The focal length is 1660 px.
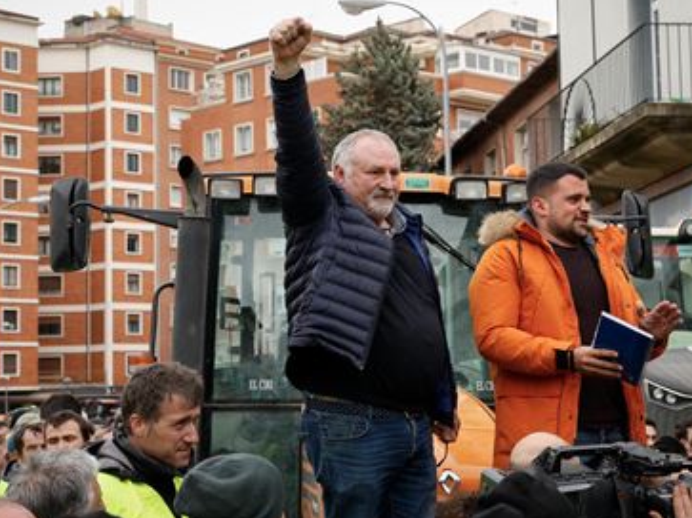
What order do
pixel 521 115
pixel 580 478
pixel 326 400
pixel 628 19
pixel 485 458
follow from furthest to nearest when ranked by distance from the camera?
1. pixel 521 115
2. pixel 628 19
3. pixel 485 458
4. pixel 326 400
5. pixel 580 478

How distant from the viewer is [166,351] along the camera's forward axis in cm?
1255

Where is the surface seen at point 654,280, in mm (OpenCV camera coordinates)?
(2904, 206, 15457)

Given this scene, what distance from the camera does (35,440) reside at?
10438 millimetres

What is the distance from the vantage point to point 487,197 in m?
10.9

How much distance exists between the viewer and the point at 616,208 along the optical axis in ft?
89.9

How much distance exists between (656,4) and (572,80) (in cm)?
435

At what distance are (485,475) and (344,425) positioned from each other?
893 mm

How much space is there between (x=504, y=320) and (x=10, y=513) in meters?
2.69

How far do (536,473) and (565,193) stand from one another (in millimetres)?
2425

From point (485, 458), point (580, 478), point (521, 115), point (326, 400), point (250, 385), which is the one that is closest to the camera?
point (580, 478)

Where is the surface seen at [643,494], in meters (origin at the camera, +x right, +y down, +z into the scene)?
(0.92, 0.73, 5.10)

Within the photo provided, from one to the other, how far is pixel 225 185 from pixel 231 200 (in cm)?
11

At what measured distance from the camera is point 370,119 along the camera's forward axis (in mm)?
49266

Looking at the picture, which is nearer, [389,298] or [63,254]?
[389,298]

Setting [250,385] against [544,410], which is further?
[250,385]

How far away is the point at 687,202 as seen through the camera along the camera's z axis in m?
23.3

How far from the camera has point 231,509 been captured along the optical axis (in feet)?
15.3

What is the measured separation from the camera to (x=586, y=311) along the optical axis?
7046 mm

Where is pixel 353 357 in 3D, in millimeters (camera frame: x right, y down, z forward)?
(27, 345, 5816)

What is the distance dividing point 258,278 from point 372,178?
15.7ft

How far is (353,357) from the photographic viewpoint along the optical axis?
582 centimetres

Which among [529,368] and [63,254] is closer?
[529,368]
